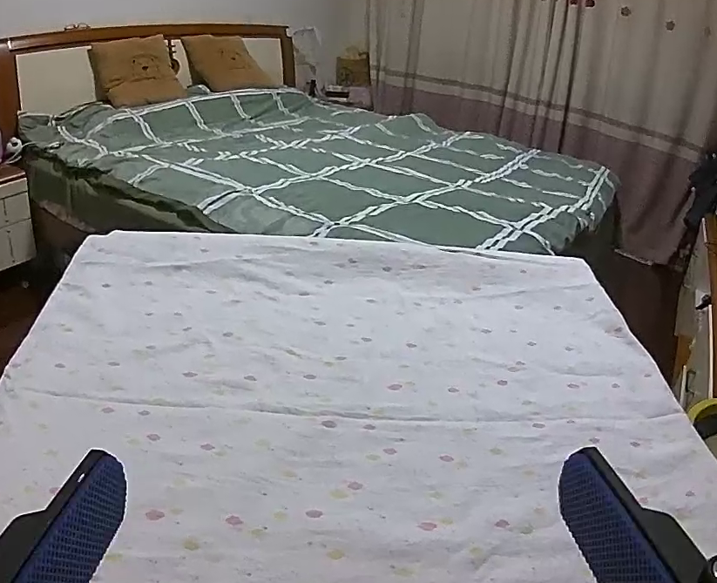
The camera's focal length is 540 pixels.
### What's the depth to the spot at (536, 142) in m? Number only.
3.17

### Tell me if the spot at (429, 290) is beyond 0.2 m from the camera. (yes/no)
yes

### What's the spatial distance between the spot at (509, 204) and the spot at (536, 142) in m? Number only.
1.90

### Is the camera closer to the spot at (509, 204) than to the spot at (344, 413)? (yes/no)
no

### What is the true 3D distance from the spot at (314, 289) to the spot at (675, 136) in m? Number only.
2.98

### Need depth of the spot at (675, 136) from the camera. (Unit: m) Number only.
2.67

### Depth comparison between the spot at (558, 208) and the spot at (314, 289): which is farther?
spot at (558, 208)

